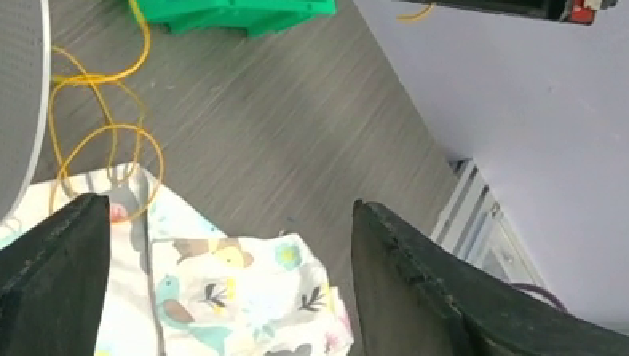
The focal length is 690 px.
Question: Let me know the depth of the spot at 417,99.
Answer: Approx. 85.3 centimetres

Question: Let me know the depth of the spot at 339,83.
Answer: Approx. 71.9 centimetres

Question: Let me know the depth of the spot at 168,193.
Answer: Approx. 52.9 centimetres

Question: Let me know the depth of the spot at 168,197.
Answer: Approx. 52.8 centimetres

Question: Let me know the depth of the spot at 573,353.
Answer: Approx. 6.5 centimetres

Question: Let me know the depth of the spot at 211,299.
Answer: Approx. 53.7 centimetres

